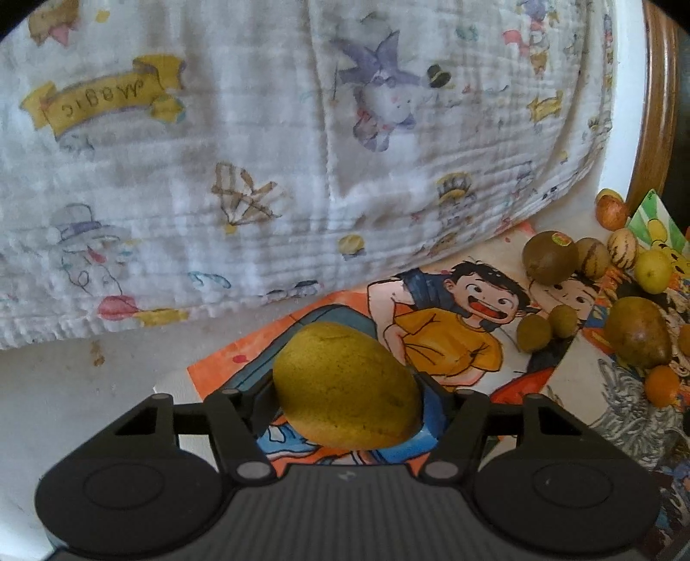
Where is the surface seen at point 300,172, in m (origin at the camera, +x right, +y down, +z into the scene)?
(-0.022, -0.059, 0.140)

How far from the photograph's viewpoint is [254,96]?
11.0 cm

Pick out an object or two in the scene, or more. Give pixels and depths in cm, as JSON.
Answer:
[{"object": "white printed cloth", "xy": [259, 151], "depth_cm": 12.5}, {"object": "yellow-green mango", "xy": [347, 386], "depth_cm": 11.4}, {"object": "cartoon drawings", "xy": [453, 337], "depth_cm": 21.2}]

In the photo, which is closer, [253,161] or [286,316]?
[253,161]

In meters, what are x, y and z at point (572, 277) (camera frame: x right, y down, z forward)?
(0.243, -0.024, 0.284)

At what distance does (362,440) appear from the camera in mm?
117

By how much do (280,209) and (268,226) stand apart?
0.010m

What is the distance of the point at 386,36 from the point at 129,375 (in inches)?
9.63

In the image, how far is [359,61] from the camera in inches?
4.72

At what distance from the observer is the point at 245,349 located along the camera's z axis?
0.624ft

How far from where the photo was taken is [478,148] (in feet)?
0.612

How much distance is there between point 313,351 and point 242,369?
80 millimetres

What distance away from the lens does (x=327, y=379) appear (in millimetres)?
115

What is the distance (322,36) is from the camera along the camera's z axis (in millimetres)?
106

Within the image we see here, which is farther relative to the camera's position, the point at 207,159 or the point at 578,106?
the point at 578,106

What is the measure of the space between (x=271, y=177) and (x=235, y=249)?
0.128 feet

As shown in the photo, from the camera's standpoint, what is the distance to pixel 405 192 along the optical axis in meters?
0.172
